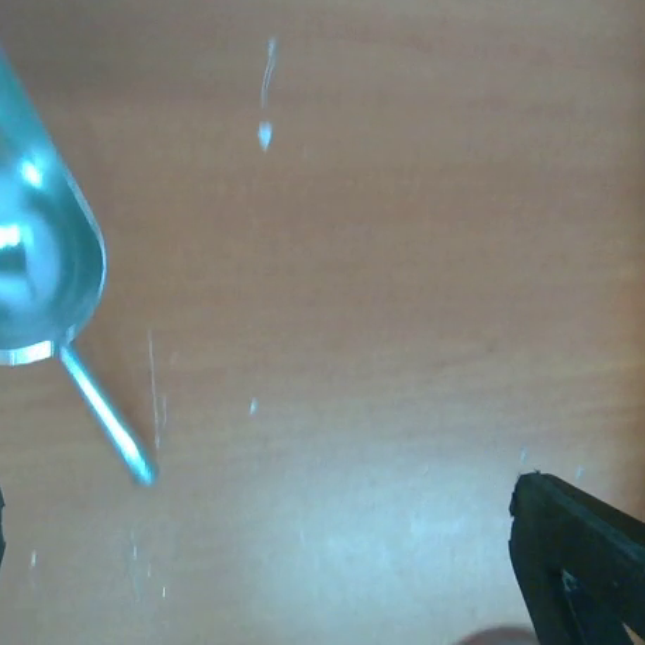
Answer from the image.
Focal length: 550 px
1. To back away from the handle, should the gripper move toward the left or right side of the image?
right
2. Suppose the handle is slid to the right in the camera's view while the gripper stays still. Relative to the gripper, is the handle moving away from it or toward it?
toward it
